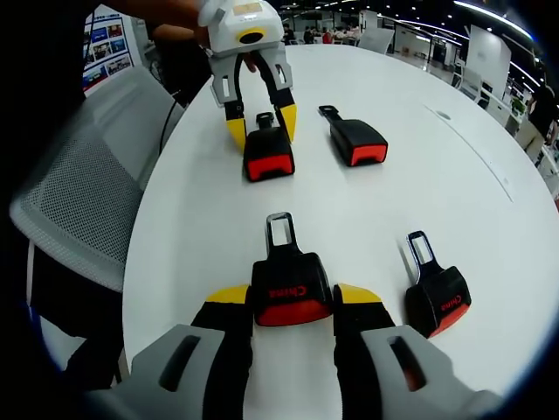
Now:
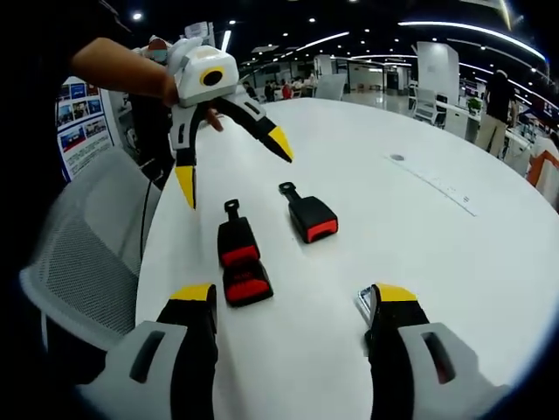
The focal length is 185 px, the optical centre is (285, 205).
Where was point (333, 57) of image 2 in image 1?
[380, 15]
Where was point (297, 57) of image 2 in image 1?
[341, 8]
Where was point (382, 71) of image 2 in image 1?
[429, 41]
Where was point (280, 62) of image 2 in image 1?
[323, 11]
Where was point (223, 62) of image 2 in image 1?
moved
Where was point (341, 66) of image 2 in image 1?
[388, 25]
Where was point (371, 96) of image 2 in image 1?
[415, 62]
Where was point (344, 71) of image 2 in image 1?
[390, 31]
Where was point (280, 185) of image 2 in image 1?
[321, 107]
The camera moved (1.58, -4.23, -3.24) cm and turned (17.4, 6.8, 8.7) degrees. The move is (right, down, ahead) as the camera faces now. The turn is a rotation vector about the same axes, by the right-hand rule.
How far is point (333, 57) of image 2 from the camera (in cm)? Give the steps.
Same point in image 1: (380, 15)
Lens distortion: too large to triangulate
Depth by eye ≈ 470.4 cm
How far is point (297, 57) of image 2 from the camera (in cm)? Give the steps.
Same point in image 1: (341, 8)
Lens distortion: too large to triangulate
Depth by eye ≈ 505.3 cm
